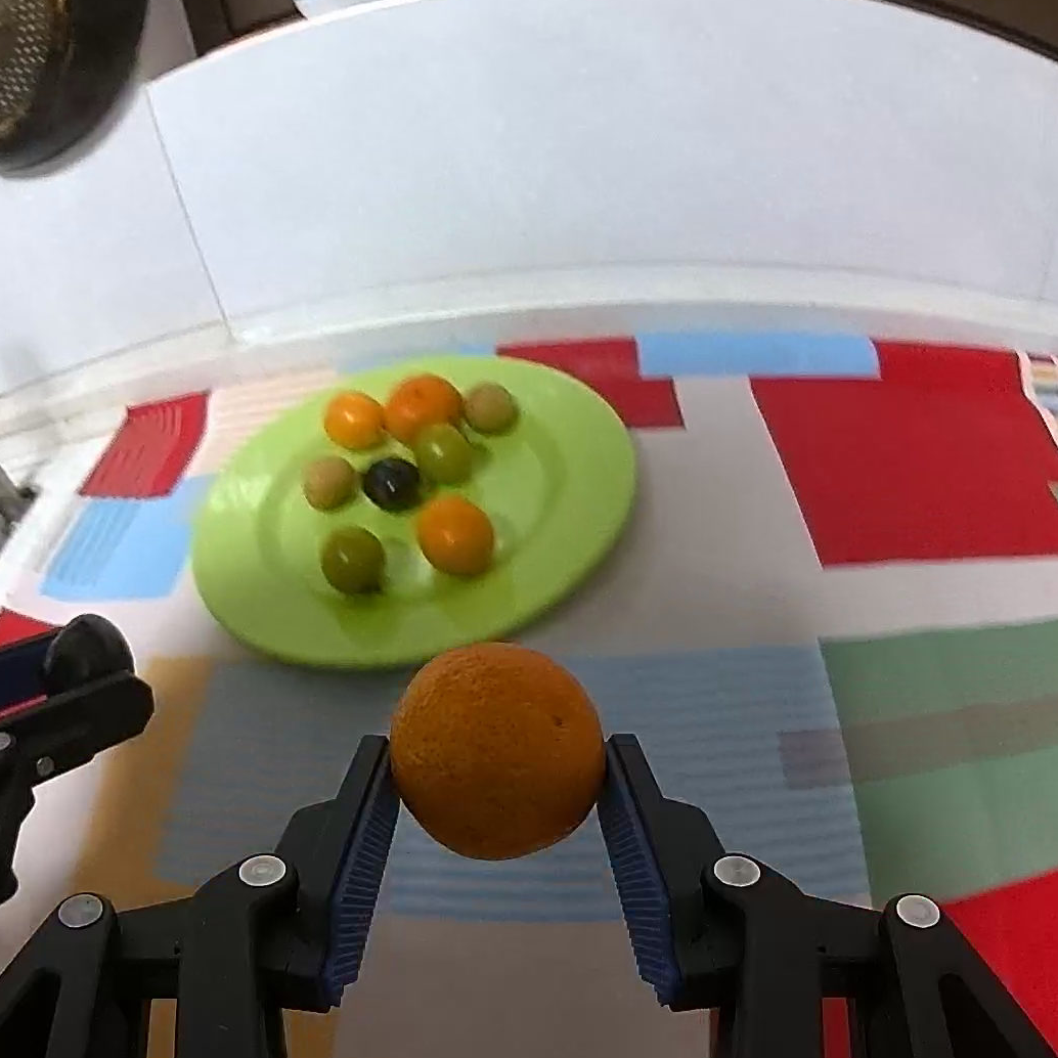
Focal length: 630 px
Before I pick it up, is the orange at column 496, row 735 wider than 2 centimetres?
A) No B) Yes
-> B)
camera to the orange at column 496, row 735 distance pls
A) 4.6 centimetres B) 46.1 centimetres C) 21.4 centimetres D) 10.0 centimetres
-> D)
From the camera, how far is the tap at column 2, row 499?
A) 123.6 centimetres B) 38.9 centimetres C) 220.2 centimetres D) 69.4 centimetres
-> B)
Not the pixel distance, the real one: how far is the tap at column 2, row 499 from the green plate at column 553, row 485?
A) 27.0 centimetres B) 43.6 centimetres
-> B)
